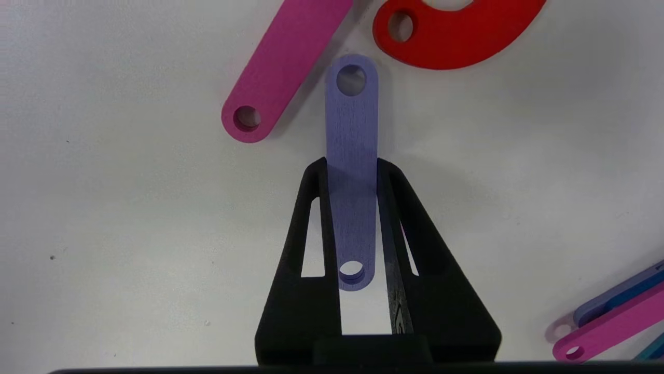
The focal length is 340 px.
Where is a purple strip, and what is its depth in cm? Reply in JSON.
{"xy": [352, 134], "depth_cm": 11.2}
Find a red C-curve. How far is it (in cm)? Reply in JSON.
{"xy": [456, 36], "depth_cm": 11.3}
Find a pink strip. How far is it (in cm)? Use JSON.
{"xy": [285, 63], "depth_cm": 11.0}
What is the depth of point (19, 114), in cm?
11.5
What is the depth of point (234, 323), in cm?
15.7
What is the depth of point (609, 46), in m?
0.12
